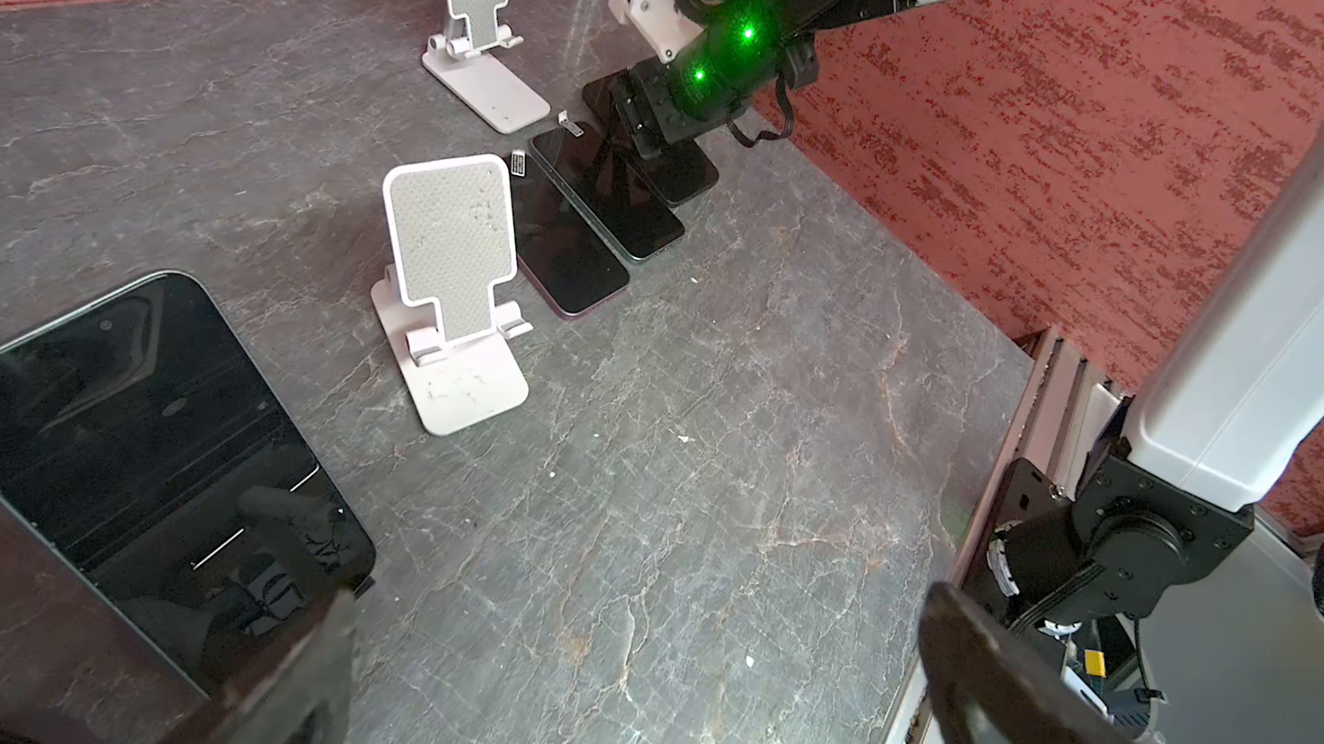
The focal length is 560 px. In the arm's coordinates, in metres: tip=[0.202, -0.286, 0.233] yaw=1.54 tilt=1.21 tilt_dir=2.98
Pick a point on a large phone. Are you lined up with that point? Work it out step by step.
Large phone: at (121, 424)
Where the gripper would land if lowered vertically: (477, 742)
Error right in the picture ≈ -0.137 m
Error up in the picture ≈ 0.064 m
Picture right, in the arm's axes = (cos(yaw), sin(yaw)) = (cos(1.54), sin(1.54)) = (0.031, 1.000)
Picture up, in the arm's axes = (-sin(yaw), cos(yaw)) = (-1.000, 0.031)
Move = error right × picture right + error up × picture up = -0.137 × (0.031, 1.000) + 0.064 × (-1.000, 0.031) = (-0.068, -0.135) m
New position = tip + move = (0.202, -0.286) + (-0.068, -0.135) = (0.134, -0.421) m
Length of the move = √((-0.068)² + (-0.135)²) = 0.151 m
Lined up (within 0.02 m)? 0.151 ≥ 0.02, so no
